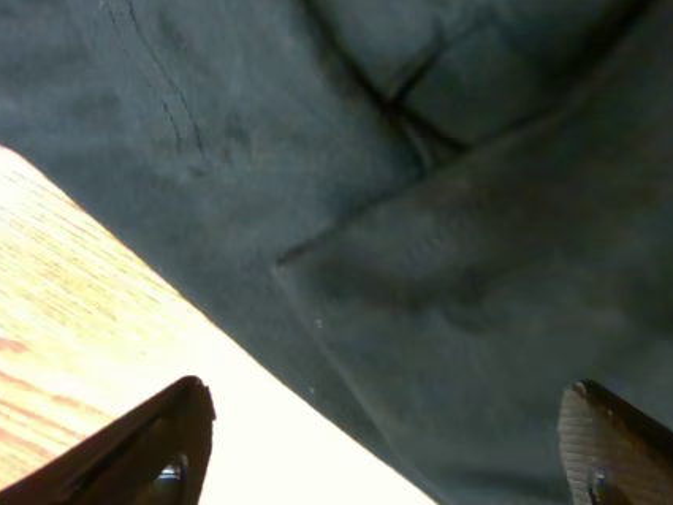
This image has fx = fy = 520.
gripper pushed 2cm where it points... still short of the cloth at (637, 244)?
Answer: Yes.
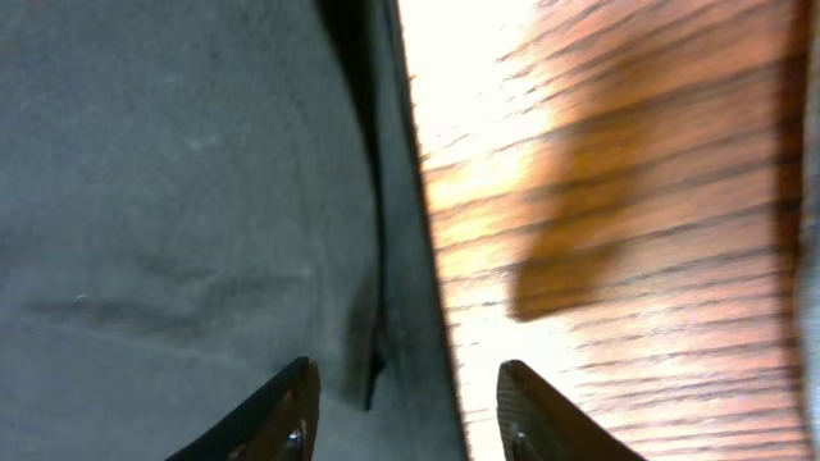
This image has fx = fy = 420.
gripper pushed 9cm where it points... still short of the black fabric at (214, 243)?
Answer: No.
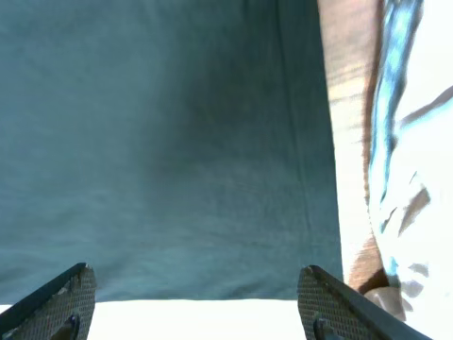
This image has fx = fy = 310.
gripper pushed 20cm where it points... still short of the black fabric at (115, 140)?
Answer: No.
